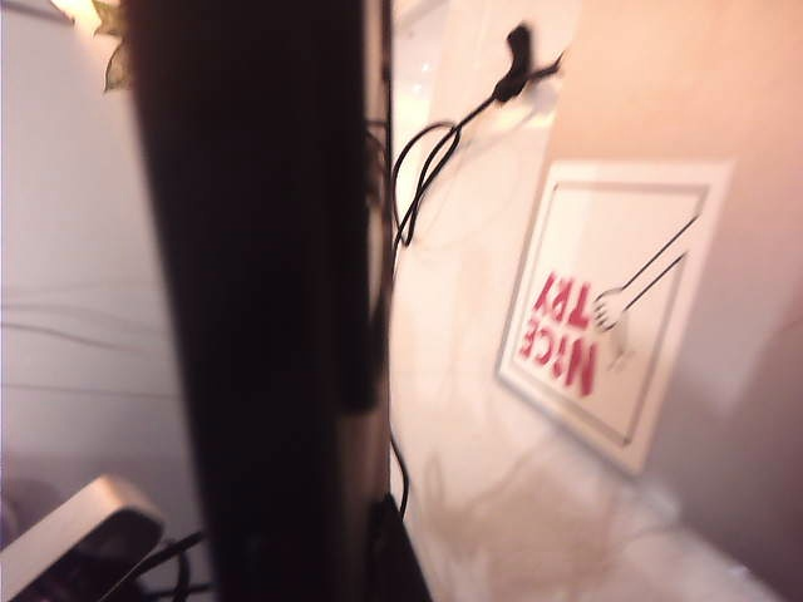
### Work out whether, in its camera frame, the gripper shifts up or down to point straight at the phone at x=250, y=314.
up

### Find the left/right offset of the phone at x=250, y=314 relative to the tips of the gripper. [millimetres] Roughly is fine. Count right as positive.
-8

